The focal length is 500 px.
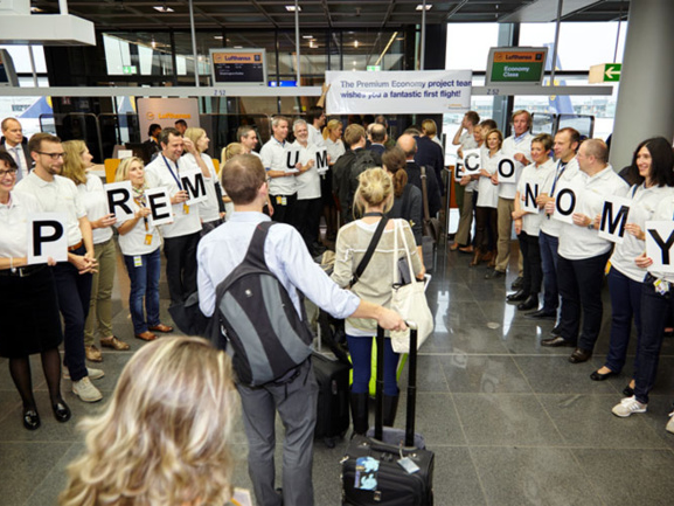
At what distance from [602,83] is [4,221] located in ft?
38.9

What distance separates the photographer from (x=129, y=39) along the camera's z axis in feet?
41.4

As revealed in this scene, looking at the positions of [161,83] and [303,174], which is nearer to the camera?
[303,174]

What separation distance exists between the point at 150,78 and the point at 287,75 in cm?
353

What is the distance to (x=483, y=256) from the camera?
7.45 meters

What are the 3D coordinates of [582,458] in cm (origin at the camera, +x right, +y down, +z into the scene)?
(158, 132, 322)

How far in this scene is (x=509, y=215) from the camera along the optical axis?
6349 mm

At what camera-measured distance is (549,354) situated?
15.3ft

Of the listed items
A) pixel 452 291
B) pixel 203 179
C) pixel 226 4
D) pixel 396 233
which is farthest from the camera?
pixel 226 4

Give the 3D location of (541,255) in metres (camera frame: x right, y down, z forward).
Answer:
(2.16, 0.02, 5.29)

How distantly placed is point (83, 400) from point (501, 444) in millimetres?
3137

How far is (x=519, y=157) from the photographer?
6.15 meters

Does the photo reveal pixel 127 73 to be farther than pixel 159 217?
Yes

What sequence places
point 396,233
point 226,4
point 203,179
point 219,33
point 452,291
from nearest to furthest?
point 396,233 → point 203,179 → point 452,291 → point 226,4 → point 219,33

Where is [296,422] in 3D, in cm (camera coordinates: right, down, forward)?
(-19, 80, 236)

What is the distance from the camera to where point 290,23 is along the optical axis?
1148cm

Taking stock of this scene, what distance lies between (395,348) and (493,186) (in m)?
4.39

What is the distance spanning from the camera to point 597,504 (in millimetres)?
2830

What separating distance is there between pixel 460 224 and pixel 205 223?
4.23 meters

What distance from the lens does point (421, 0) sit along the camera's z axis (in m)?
8.83

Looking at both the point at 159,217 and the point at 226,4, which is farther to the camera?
the point at 226,4

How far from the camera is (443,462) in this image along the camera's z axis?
319 cm

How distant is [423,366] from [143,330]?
2.73 m
